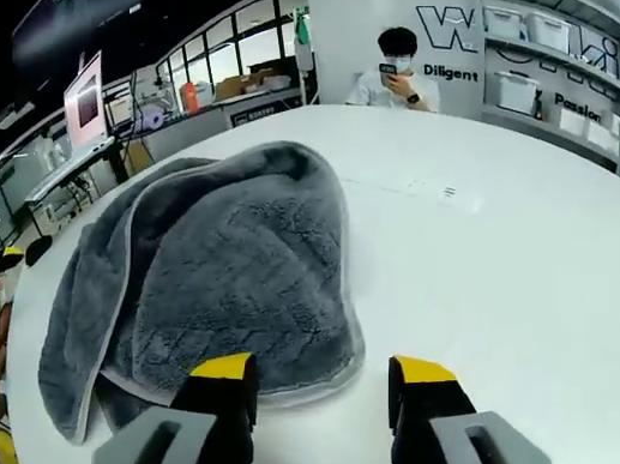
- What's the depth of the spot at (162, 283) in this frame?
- 14cm
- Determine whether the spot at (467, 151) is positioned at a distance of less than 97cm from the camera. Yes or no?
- Yes
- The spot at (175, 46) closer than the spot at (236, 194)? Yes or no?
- No
